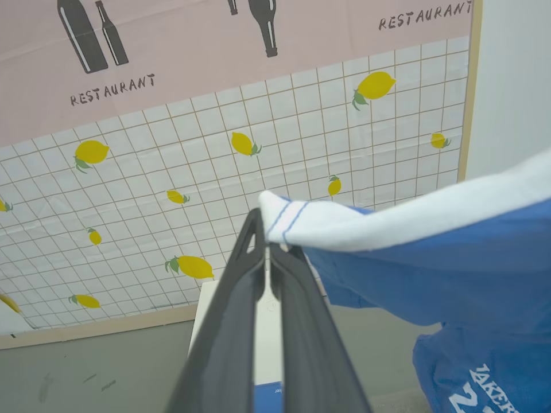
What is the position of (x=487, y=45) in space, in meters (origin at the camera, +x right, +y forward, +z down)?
(0.486, 0.638, -0.369)

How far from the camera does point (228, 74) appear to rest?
0.504 metres

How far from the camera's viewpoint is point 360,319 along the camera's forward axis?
2.395 feet

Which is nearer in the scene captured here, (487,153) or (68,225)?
(68,225)

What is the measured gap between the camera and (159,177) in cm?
58.8

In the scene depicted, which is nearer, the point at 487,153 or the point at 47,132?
the point at 47,132

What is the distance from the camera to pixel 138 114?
0.517 meters

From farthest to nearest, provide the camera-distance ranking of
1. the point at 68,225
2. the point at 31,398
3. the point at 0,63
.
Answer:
the point at 31,398 > the point at 68,225 > the point at 0,63

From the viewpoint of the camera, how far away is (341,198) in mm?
663

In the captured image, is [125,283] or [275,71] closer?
[275,71]

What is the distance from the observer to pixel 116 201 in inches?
23.84

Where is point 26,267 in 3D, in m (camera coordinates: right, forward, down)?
(-0.654, 0.675, 0.161)

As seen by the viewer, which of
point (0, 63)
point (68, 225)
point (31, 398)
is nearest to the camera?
point (0, 63)

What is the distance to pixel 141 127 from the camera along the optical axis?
0.531 m

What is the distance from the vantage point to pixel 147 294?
761mm

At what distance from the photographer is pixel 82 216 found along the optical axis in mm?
616

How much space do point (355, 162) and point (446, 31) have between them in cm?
28.7

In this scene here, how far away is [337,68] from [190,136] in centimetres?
31.3

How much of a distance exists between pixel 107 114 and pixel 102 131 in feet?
0.122

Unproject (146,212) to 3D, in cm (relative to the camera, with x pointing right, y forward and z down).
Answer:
(-30.1, 62.8, 1.3)

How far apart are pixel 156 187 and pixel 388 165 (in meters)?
0.514

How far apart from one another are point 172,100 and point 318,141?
304 millimetres

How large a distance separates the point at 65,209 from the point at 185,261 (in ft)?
1.003
